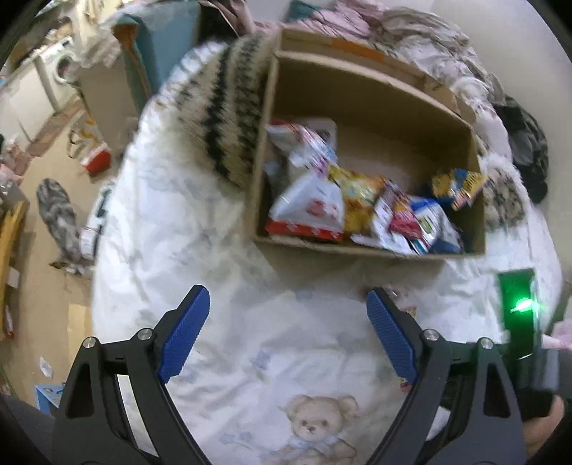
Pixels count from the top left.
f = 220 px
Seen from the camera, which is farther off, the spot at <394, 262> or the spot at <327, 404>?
the spot at <394, 262>
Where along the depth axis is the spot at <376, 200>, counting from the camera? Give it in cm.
22.4 cm
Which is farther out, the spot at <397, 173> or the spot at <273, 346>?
the spot at <397, 173>
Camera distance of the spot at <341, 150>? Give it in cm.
27.9 cm
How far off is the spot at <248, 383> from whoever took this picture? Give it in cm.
17.2 cm
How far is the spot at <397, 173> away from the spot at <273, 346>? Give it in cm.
28.0 cm
